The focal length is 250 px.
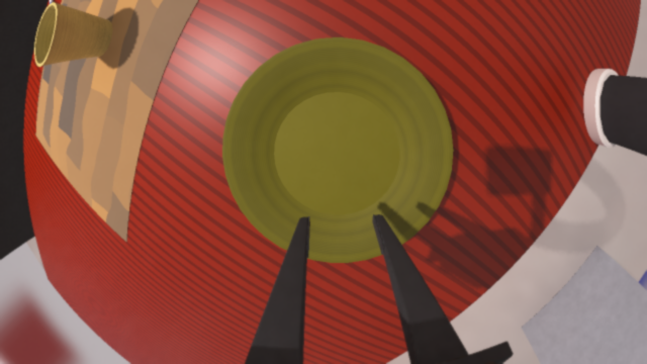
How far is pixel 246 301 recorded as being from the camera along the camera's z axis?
26.8cm

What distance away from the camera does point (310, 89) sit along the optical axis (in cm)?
17.7

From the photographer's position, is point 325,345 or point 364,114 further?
point 325,345

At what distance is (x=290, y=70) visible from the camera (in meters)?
0.166

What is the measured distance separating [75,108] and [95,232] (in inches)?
7.81

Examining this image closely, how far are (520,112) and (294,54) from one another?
0.655 ft

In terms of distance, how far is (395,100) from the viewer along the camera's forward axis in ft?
0.559

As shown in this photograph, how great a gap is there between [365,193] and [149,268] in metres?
0.315

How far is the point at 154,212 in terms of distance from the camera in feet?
0.791

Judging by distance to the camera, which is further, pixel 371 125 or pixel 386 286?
pixel 386 286

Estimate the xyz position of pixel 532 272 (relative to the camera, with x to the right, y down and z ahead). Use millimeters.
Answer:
(1286, 558, 1062)

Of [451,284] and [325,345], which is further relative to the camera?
[325,345]

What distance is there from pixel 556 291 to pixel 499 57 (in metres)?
2.043

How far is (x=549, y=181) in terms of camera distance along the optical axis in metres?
0.181

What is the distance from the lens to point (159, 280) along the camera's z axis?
0.282m

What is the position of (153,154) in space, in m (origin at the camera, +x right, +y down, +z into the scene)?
(-0.180, -0.029, 0.217)

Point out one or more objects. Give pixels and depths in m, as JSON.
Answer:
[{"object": "cup", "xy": [87, 47], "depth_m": 0.147}, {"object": "plate", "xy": [337, 147], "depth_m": 0.192}]

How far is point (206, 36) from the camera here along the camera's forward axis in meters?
0.174
